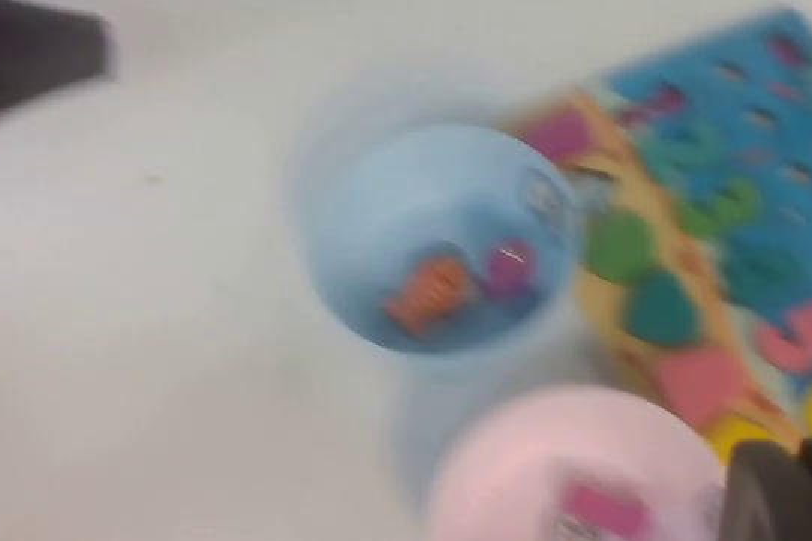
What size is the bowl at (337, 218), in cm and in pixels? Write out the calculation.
Physical size: about 12.6 cm
Edges: (310, 265), (576, 212)
Size in the image = sqrt((576 - 310)^2 + (265 - 212)^2) = 271 px
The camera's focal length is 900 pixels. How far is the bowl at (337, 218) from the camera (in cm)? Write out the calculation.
Depth = focal length * physical size / size in the image = 900 * 12.6 / 271 = 41.8 cm
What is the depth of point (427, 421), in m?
0.419
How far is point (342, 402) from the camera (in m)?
0.426
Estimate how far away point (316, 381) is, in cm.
43.1
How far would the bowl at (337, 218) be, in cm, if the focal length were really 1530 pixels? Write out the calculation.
Depth = focal length * physical size / size in the image = 1530 * 12.6 / 271 = 71.1 cm
